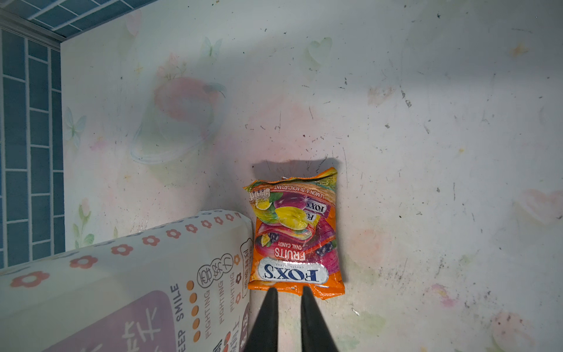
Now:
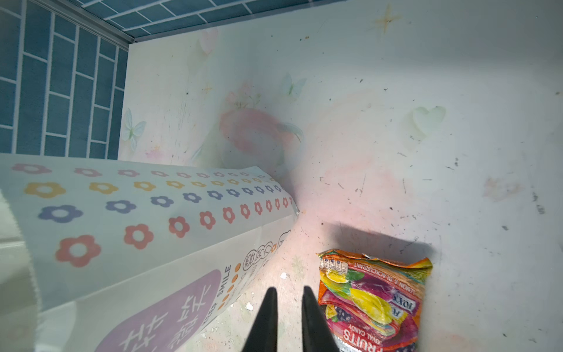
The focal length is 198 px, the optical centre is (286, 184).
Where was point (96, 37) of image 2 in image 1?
[23, 39]
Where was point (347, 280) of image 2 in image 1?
[271, 202]
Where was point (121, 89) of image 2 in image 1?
[58, 90]
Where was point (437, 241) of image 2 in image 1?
[342, 153]
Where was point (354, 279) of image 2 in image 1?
[275, 199]
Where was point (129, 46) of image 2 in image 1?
[60, 45]
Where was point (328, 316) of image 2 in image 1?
[263, 244]
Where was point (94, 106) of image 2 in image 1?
[30, 110]
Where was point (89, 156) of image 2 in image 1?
[31, 162]
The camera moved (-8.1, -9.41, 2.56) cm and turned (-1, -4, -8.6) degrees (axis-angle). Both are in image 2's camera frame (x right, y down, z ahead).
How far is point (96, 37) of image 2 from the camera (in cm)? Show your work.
Match in image 1: (23, 39)
Lens distortion: small, but non-square pixels can throw off triangulation
Depth ≈ 53.1 cm
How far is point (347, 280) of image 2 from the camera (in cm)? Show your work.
Match in image 1: (271, 202)
Lens distortion: small, but non-square pixels can throw off triangulation
Depth ≈ 24.5 cm
